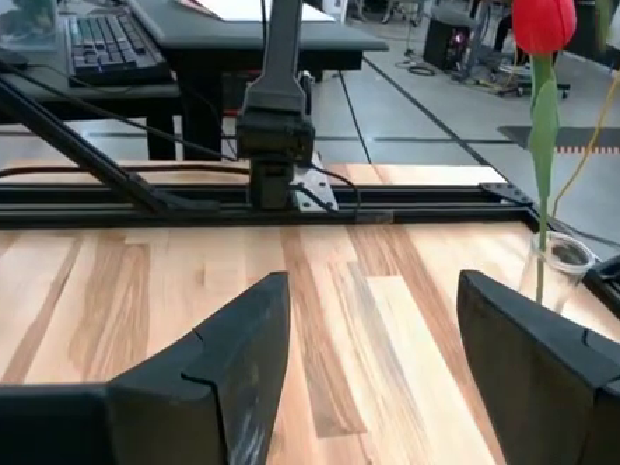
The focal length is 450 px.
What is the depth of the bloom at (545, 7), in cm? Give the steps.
Real span ≈ 3.3 cm
Edge pixels: (512, 11), (575, 4)
Span in the image = sqrt((575 - 512)^2 + (11 - 4)^2) = 63 px
Distance = focal length * real span / span in the image = 450 * 3.3 / 63 = 23.6 cm
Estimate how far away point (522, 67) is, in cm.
479.1
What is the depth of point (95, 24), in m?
0.97
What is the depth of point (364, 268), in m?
0.53
